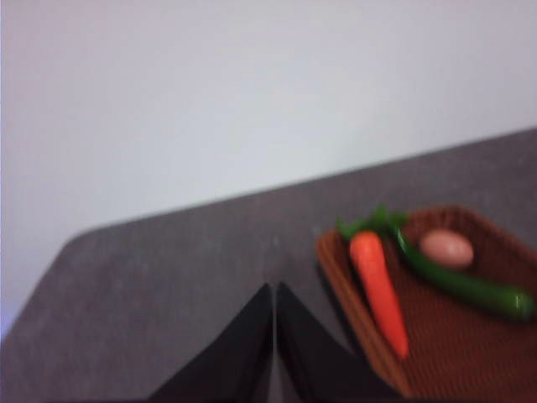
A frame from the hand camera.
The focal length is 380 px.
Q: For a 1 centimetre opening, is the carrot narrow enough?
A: No.
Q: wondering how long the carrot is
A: 13.4 centimetres.
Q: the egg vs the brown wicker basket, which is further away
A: The egg.
